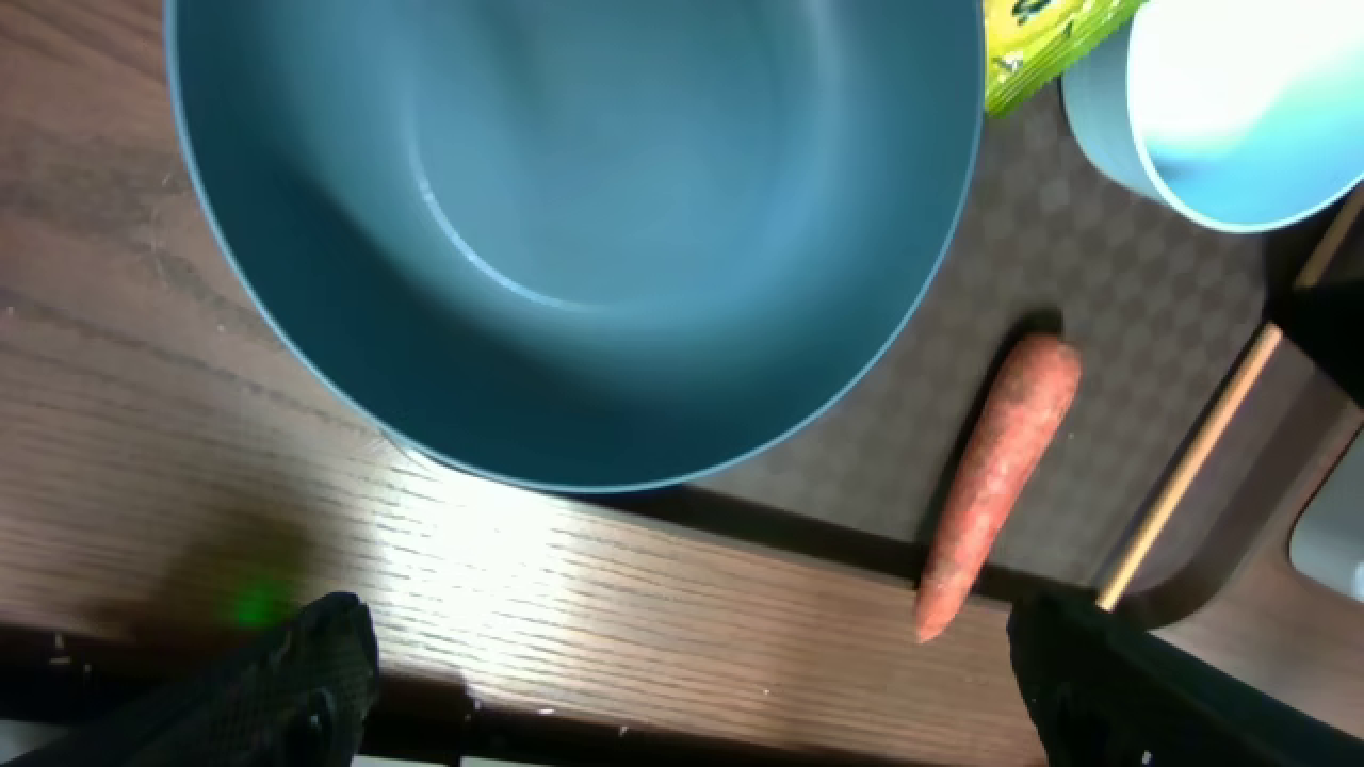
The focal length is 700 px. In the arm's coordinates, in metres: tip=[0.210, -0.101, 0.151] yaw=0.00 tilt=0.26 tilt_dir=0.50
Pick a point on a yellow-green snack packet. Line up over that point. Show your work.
Yellow-green snack packet: pixel (1045, 33)
Spot straight below the gripper: (585, 344)
Offset right in the picture ~ 0.136 m
Offset up in the picture ~ 0.096 m
Picture right, in the arm's axes = (cos(yaw), sin(yaw)) = (cos(0.00), sin(0.00)) = (1.000, 0.000)
Picture up, in the arm's axes = (-sin(yaw), cos(yaw)) = (0.000, 1.000)
Move = offset right * picture right + offset up * picture up = 0.136 * (1.000, 0.000) + 0.096 * (0.000, 1.000) = (0.136, 0.096) m
Target = tip + move = (0.210, -0.101) + (0.136, 0.096) = (0.346, -0.005) m
Distance to move = sqrt(0.136**2 + 0.096**2) = 0.166 m
Lined up before the move (within 0.02 m)? 0.166 >= 0.02, so no
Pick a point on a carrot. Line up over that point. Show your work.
Carrot: pixel (1034, 386)
Spot straight below the gripper: (585, 344)
Offset right in the picture ~ 0.166 m
Offset up in the picture ~ -0.022 m
Picture right, in the arm's axes = (cos(yaw), sin(yaw)) = (cos(0.00), sin(0.00)) = (1.000, 0.000)
Picture up, in the arm's axes = (-sin(yaw), cos(yaw)) = (0.000, 1.000)
Move = offset right * picture right + offset up * picture up = 0.166 * (1.000, 0.000) + (-0.022) * (0.000, 1.000) = (0.166, -0.022) m
Target = tip + move = (0.210, -0.101) + (0.166, -0.022) = (0.376, -0.123) m
Distance to move = sqrt(0.166**2 + (-0.022)**2) = 0.167 m
Lined up before the move (within 0.02 m)? 0.167 >= 0.02, so no
